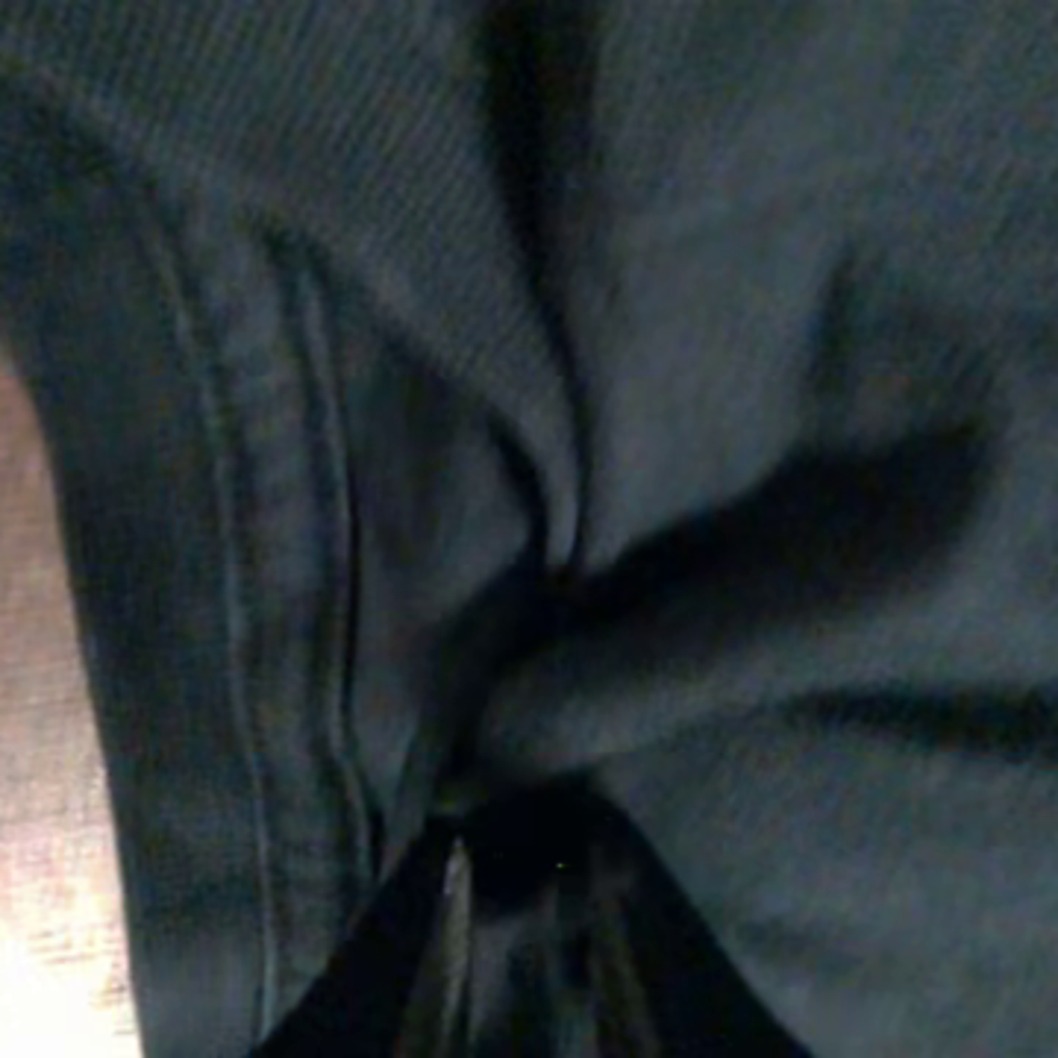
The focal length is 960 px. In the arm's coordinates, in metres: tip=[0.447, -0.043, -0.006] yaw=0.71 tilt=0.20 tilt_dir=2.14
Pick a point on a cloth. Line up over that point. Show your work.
Cloth: at (759, 407)
Where the gripper would land: (528, 835)
Error right in the image ~ 0.023 m
Error up in the image ~ 0.045 m
Image right, in the arm's axes = (cos(yaw), sin(yaw)) = (cos(0.71), sin(0.71)) = (0.758, 0.652)
Image up, in the arm's axes = (-sin(yaw), cos(yaw)) = (-0.652, 0.758)
Move = error right * image right + error up * image up = 0.023 * (0.758, 0.652) + 0.045 * (-0.652, 0.758) = (-0.012, 0.049) m
Goal = tip + move = (0.447, -0.043) + (-0.012, 0.049) = (0.435, 0.006) m
Distance to move = sqrt((-0.012)**2 + 0.049**2) = 0.050 m
Already lined up (within 0.02 m)? 0.050 >= 0.02, so no
